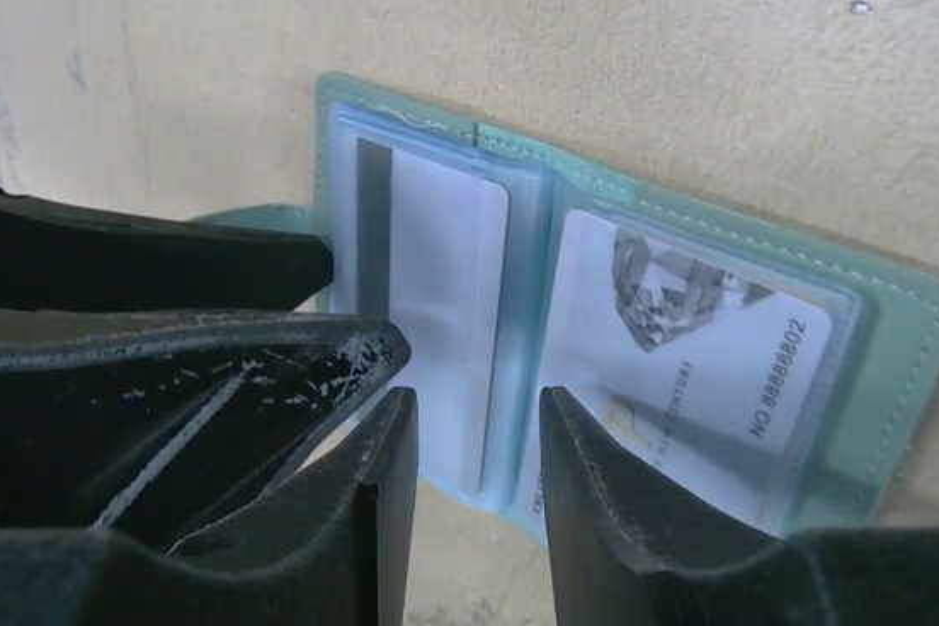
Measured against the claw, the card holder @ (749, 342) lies right.
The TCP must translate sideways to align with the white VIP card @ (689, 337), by 4.0 cm to the right.
